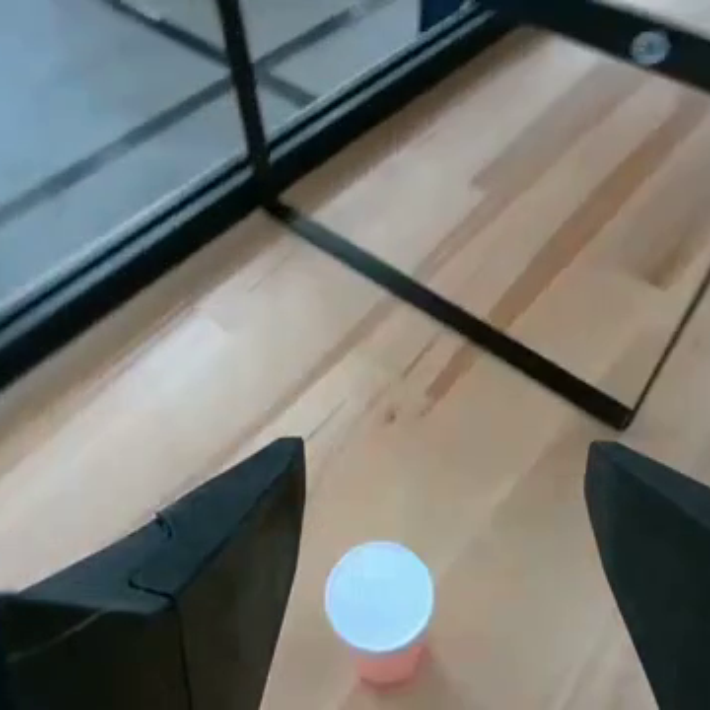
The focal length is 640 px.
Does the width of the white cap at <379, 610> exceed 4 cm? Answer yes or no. no
